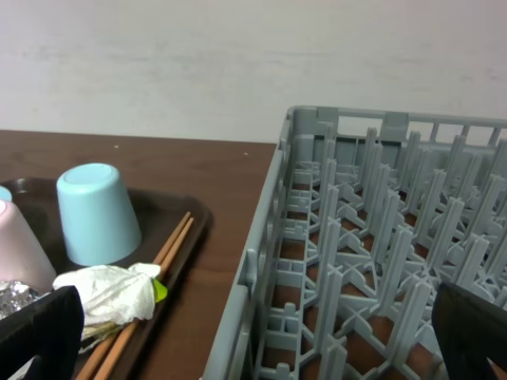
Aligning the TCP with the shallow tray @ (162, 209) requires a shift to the left.
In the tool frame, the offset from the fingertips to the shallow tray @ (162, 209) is 12.1 cm to the left, 12.8 cm down and 30.1 cm forward.
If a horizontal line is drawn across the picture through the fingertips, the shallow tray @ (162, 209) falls above it.
